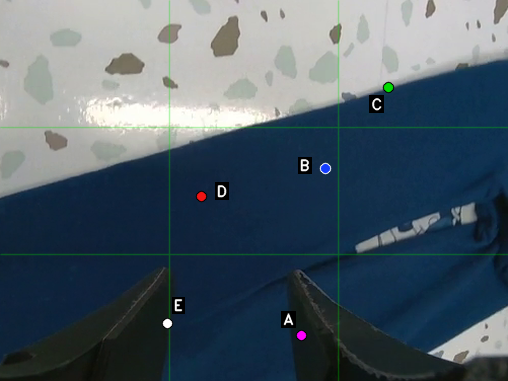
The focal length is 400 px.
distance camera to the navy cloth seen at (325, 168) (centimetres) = 25.4
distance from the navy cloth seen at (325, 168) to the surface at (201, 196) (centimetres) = 8.3
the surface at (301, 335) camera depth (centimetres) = 10.7
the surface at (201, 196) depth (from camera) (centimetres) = 22.4
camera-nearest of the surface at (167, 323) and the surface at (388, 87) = surface at (167, 323)
